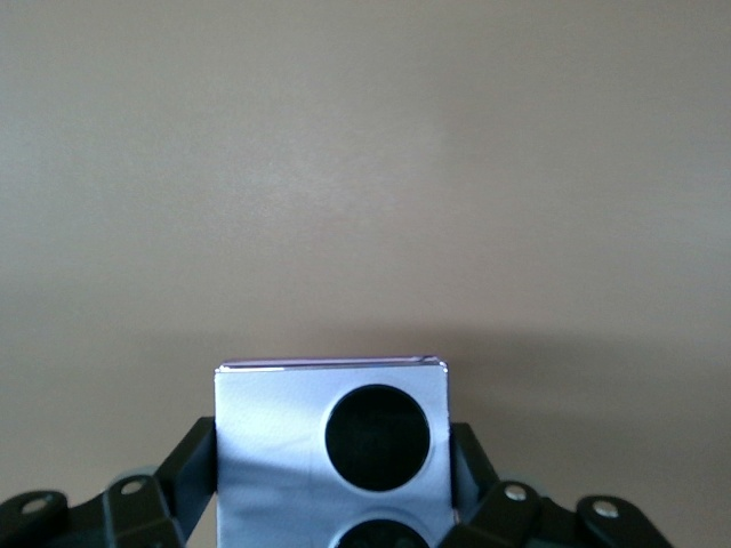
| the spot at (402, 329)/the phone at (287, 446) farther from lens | The spot at (402, 329). |
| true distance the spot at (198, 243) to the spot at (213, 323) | 5 cm. |
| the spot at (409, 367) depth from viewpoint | 14 cm. |
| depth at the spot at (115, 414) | 28 cm. |
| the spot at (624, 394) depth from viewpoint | 26 cm. |
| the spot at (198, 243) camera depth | 28 cm. |
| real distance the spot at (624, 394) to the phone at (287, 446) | 22 cm. |
